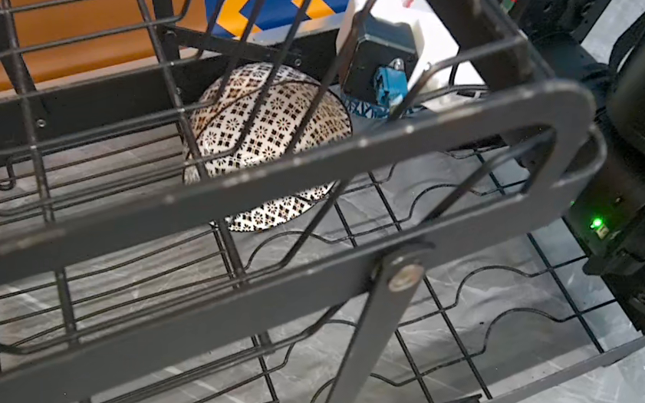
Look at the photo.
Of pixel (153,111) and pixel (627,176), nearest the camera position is pixel (627,176).
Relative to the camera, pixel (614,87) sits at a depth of 9.5 inches.
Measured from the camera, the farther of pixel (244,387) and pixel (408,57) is pixel (244,387).
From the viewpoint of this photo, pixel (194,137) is 12.3 inches away.
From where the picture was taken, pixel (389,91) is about 11.0 inches away.
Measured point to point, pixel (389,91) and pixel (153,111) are 8.0 inches apart.
